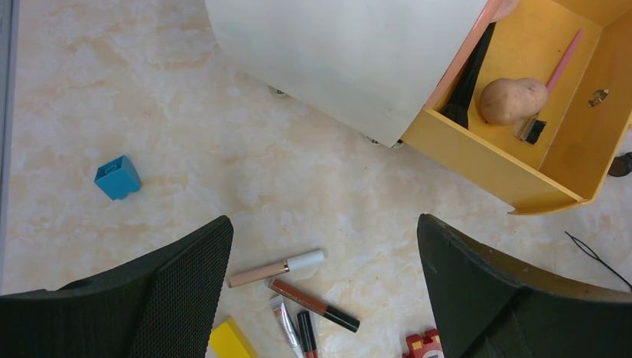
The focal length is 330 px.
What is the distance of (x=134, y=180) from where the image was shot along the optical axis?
0.356 meters

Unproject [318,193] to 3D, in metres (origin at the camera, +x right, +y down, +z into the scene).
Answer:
(0.003, 0.017, 0.376)

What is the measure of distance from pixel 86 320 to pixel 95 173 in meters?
0.377

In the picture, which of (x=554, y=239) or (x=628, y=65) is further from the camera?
(x=554, y=239)

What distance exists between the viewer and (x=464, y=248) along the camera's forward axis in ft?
0.328

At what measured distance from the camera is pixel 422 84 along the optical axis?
194mm

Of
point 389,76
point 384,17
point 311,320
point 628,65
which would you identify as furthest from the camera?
point 311,320

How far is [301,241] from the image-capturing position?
14.42 inches

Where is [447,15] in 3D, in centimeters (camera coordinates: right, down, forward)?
(6.8, -8.4, 16.6)

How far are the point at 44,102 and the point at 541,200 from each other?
51.4cm

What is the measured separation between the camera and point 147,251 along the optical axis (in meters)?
0.360

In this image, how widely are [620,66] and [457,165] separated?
14.9 centimetres

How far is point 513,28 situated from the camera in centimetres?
30.9

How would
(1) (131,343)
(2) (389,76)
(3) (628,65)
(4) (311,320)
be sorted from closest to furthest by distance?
(1) (131,343) → (2) (389,76) → (3) (628,65) → (4) (311,320)

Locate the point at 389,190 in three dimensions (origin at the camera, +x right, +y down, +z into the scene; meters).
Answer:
(0.085, 0.013, 0.379)

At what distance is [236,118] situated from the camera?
39.0 cm

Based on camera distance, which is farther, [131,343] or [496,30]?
[496,30]

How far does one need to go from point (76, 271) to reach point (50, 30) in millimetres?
290

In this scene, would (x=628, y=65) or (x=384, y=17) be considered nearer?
(x=384, y=17)

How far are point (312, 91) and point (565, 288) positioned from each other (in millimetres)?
218

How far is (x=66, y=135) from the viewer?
1.251 ft

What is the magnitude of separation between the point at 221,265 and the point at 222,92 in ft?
0.995

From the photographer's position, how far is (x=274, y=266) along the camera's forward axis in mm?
350
